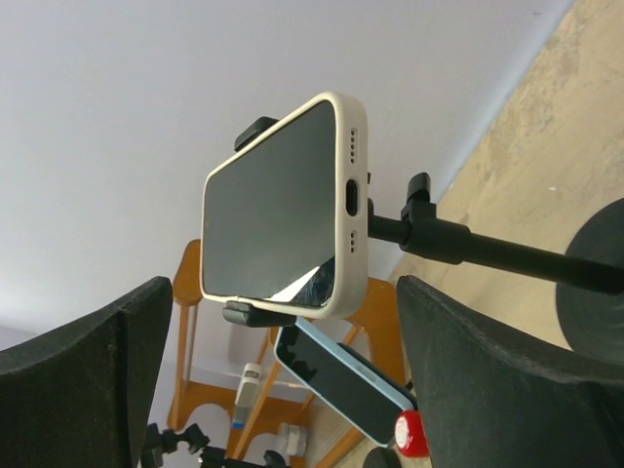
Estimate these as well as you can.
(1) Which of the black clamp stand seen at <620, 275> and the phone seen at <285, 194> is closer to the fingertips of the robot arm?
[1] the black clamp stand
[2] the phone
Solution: [2]
